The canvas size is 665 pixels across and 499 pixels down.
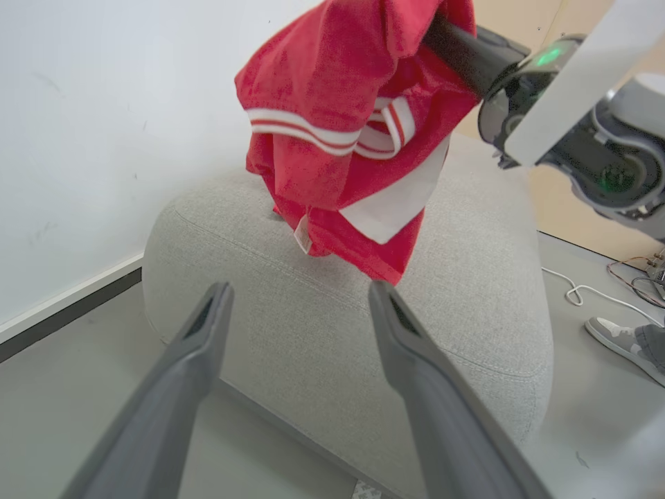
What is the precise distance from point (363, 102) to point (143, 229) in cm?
67.4

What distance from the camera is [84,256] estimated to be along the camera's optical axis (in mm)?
589

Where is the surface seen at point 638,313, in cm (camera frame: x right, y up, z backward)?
(102.8, -21.7, -120.9)

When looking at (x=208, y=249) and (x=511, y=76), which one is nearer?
(x=511, y=76)

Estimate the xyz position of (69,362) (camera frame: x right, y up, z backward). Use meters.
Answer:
(-0.470, -0.203, -0.540)

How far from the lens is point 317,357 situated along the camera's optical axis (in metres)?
0.39

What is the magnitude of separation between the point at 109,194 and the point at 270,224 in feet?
1.25

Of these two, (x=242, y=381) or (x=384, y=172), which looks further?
(x=242, y=381)

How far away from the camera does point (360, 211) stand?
0.27 meters

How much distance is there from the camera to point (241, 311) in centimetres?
41.1

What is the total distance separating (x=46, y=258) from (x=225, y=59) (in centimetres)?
54.4

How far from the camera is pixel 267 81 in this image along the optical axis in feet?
0.67

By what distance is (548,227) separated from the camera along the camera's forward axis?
62.84 inches

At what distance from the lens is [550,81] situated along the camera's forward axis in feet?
0.57

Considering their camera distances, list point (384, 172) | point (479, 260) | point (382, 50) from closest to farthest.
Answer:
1. point (382, 50)
2. point (384, 172)
3. point (479, 260)

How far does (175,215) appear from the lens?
449 millimetres

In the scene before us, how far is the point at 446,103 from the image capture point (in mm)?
222

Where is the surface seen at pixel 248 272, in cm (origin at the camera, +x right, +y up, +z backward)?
(-10.3, -2.9, -40.5)

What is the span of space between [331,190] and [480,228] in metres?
0.38

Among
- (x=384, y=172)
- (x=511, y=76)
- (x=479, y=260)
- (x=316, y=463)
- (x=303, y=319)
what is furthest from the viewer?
(x=316, y=463)

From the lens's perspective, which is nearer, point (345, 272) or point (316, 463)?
point (345, 272)

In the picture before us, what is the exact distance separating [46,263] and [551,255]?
5.469ft

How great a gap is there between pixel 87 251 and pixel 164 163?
23.5 cm
